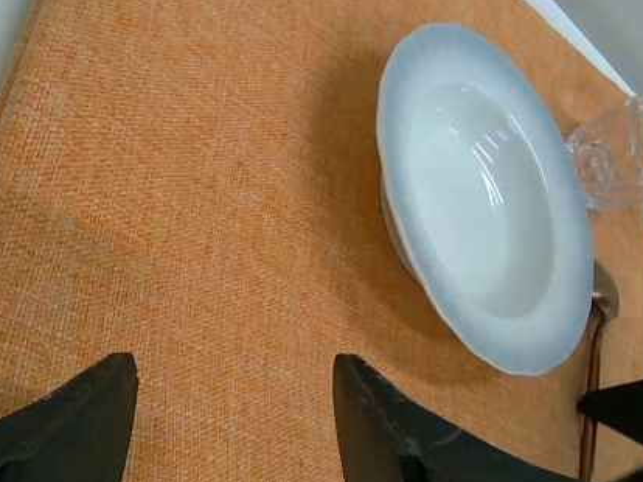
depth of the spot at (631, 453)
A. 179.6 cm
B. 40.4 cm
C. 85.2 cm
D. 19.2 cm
B.
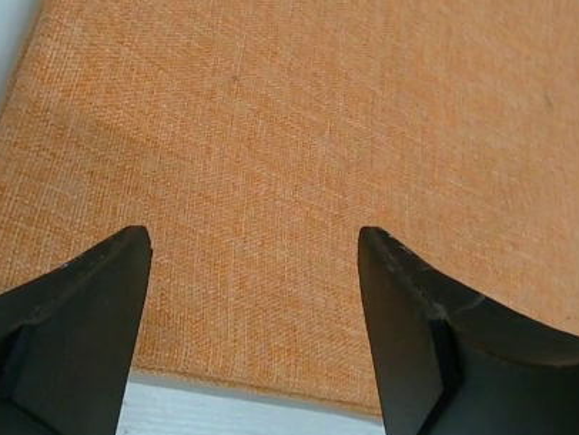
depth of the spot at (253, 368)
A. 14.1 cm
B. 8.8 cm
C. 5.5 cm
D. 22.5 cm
D.
